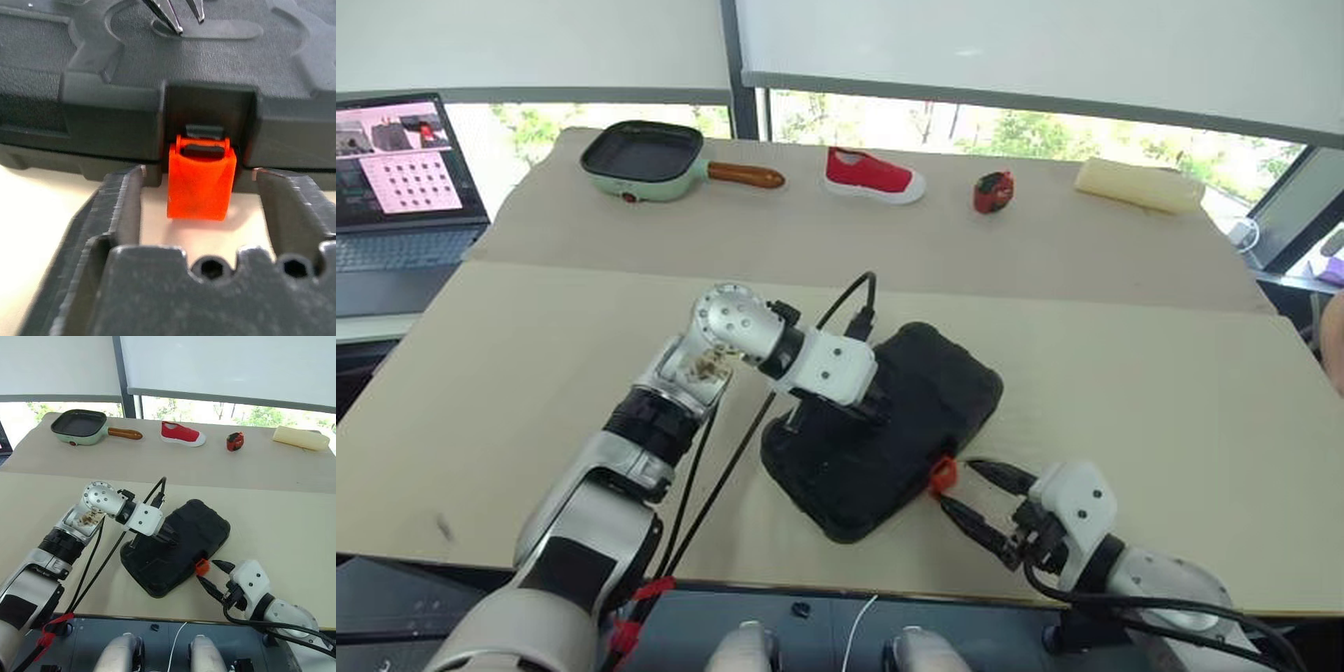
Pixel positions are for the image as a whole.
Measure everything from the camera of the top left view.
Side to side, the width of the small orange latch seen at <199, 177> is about 2.8 cm.
